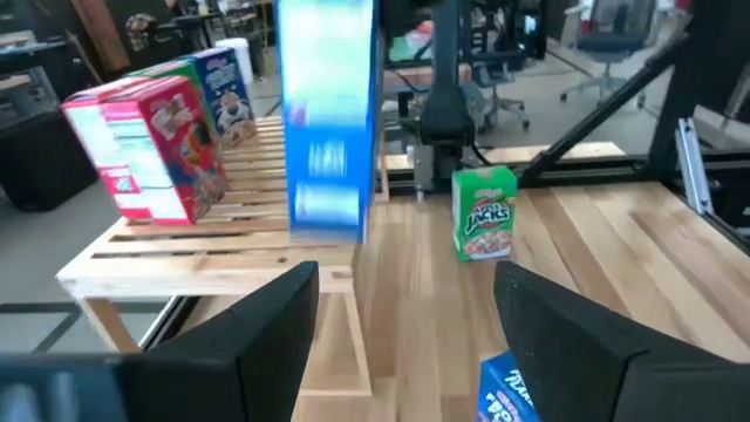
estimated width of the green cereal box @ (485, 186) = 7.9cm
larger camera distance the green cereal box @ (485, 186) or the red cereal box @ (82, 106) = The green cereal box
